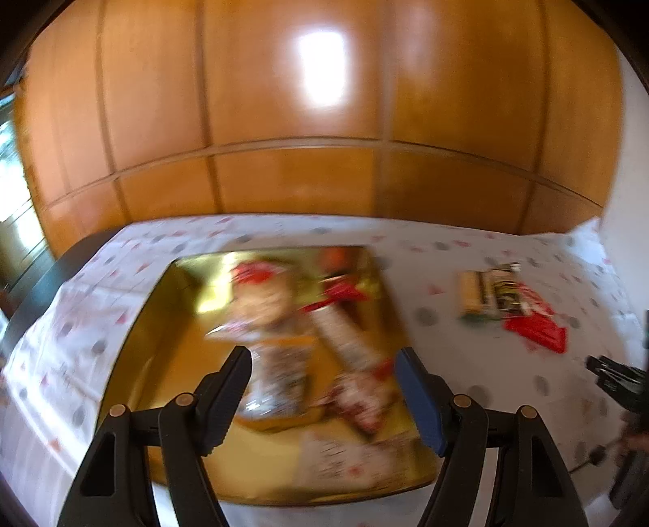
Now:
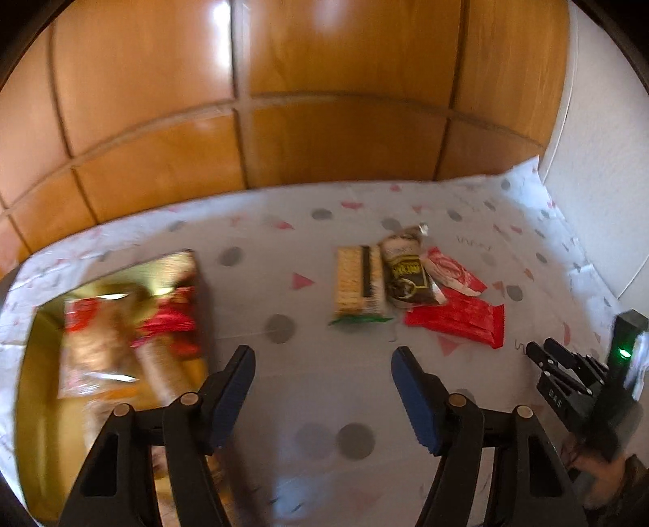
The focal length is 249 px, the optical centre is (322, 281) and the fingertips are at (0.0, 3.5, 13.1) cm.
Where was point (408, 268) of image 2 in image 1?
[508, 290]
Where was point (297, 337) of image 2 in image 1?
[438, 324]
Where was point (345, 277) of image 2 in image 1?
[469, 289]
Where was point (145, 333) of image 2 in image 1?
[320, 300]
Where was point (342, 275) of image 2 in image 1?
[467, 288]
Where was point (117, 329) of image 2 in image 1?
[292, 291]
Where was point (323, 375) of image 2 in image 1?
[457, 351]
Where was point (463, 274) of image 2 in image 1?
[540, 302]
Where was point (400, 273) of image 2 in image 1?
[502, 292]
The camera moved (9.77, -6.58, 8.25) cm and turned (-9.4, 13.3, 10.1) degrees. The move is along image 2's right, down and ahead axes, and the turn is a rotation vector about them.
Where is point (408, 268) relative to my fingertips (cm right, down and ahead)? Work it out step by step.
Same point in image 1: (508, 290)
Lens distortion: too large to triangulate
Depth ≈ 24.5 cm
Right of the camera ≈ 8.9 cm
Down from the camera ≈ -1.4 cm
From the fingertips = (right, down, depth) - fingertips = (8.9, -1.4, 24.5) - (0.0, 3.5, 13.1) = (8.9, -4.9, 11.4) cm
Between the fingers? no
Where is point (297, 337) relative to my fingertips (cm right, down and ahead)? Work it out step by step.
Same point in image 1: (438, 324)
Lens distortion: too large to triangulate
Depth ≈ 22.0 cm
Right of the camera = (x - centre x) × depth / focal length = (297 - 322) × 22.0 / 249 = -2.2 cm
Down from the camera = (y - centre y) × depth / focal length = (337 - 281) × 22.0 / 249 = 4.9 cm
From the fingertips = (right, down, depth) - fingertips = (-2.2, 4.9, 22.0) - (0.0, 3.5, 13.1) = (-2.2, 1.4, 8.9) cm
Between the fingers? no
